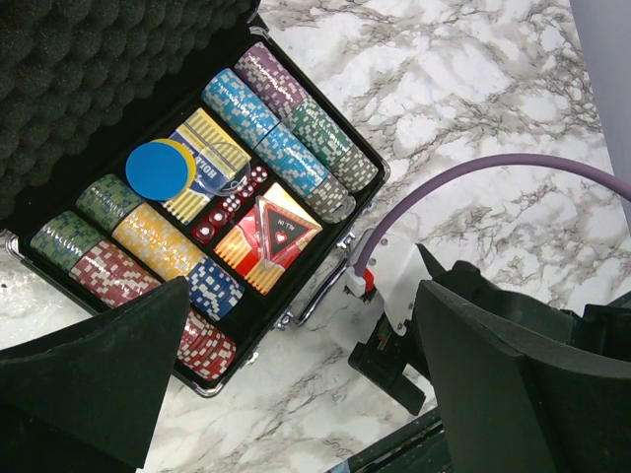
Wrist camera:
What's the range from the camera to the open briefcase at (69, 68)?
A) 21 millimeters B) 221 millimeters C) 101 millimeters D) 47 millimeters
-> B) 221 millimeters
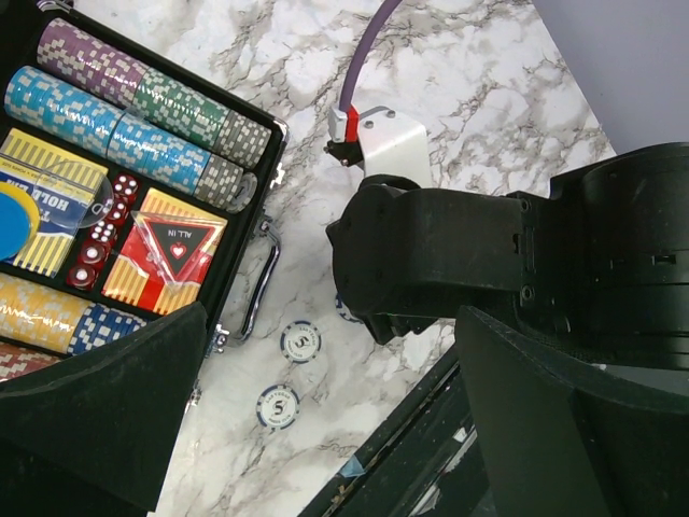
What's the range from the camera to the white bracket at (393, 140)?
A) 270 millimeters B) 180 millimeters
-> A) 270 millimeters
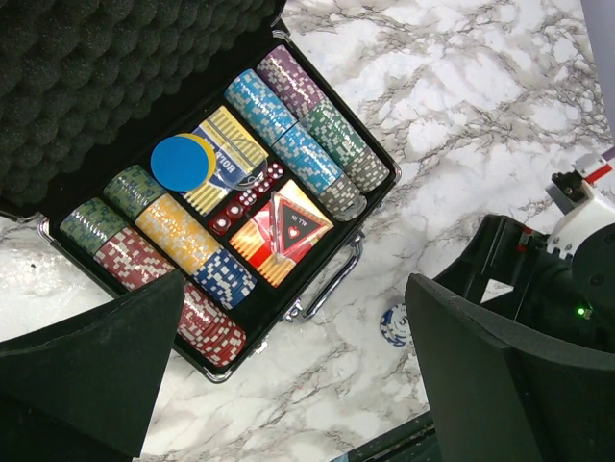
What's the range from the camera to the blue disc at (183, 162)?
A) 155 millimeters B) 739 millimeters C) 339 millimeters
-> C) 339 millimeters
